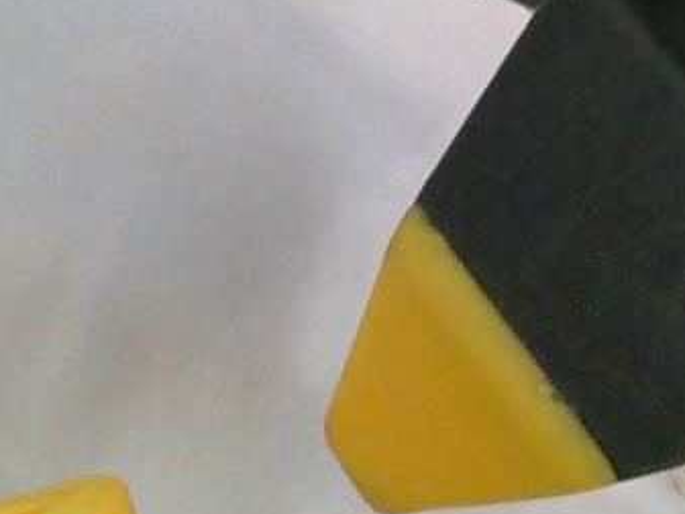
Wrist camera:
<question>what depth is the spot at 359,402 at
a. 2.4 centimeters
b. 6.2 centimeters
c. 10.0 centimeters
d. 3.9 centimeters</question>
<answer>c. 10.0 centimeters</answer>
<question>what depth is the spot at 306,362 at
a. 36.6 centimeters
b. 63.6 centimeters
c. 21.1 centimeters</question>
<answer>c. 21.1 centimeters</answer>
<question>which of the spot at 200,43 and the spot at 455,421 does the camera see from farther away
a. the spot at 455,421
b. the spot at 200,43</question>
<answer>b. the spot at 200,43</answer>
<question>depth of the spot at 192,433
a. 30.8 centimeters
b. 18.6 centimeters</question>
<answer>b. 18.6 centimeters</answer>
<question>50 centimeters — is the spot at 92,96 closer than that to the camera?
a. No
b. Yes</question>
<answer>b. Yes</answer>
